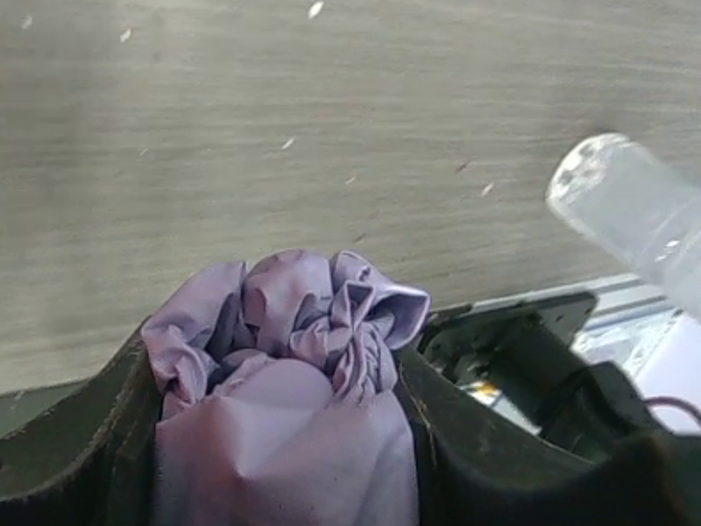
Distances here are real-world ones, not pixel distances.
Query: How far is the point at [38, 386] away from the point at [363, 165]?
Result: 0.193 m.
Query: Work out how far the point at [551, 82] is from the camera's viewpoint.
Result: 0.405 m.
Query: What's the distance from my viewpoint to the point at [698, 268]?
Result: 0.405 m.
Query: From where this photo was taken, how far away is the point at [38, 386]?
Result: 0.319 m.
